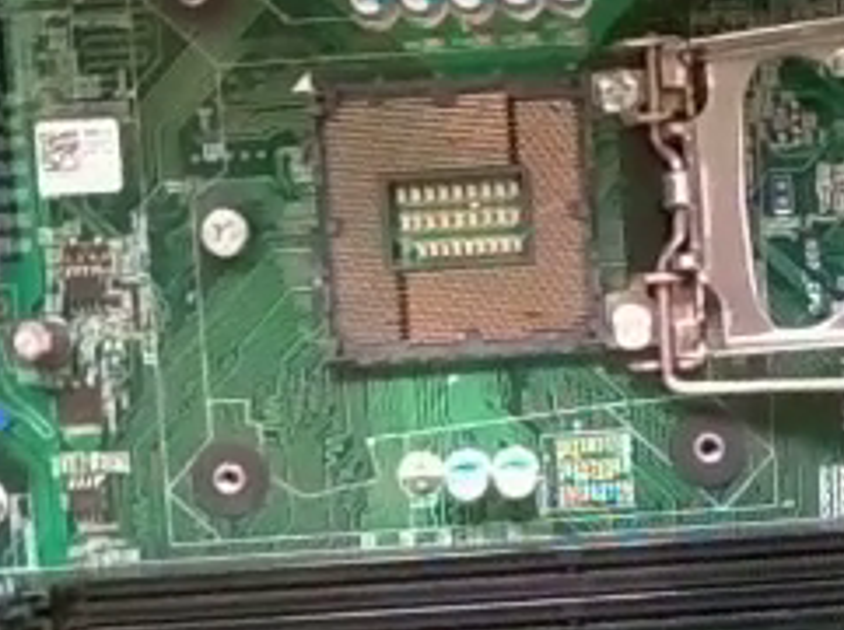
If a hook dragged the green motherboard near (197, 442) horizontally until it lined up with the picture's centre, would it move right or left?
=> right
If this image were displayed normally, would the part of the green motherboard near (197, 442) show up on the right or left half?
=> left
